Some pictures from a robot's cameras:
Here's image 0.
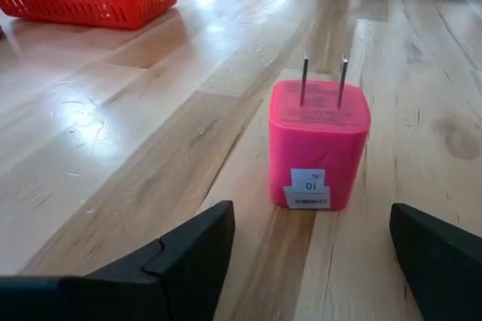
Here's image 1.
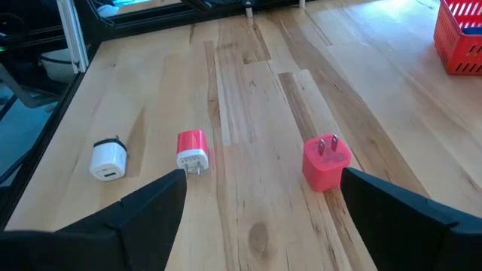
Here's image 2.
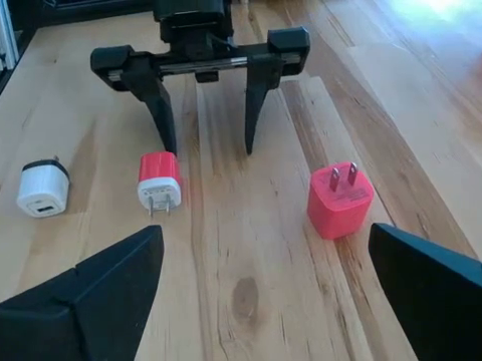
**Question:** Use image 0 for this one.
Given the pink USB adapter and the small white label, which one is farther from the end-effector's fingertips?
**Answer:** pink USB adapter

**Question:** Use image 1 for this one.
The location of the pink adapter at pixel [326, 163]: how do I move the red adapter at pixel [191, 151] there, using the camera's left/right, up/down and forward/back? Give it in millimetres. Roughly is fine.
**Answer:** 120 right, 8 down, 36 back

